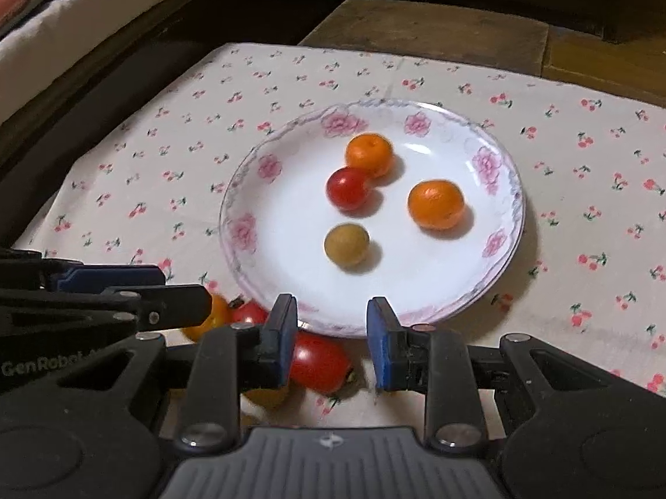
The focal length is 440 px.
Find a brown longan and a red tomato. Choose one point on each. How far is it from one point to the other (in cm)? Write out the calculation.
Brown longan: pixel (345, 245), depth ≈ 24.6 cm
Red tomato: pixel (348, 188), depth ≈ 27.5 cm
Difference across the image ≈ 3.3 cm
Depth difference = 27.5 − 24.6 = 2.9 cm
Distance = √(difference across the image² + depth difference²) = √(3.3² + 2.9²) = 4.4 cm
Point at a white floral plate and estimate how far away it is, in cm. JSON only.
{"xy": [443, 302], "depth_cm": 21.5}
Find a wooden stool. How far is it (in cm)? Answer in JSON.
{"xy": [432, 34], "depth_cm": 45.8}
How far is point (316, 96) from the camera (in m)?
0.395
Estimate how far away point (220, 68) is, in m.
0.461
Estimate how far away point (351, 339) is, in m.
0.234
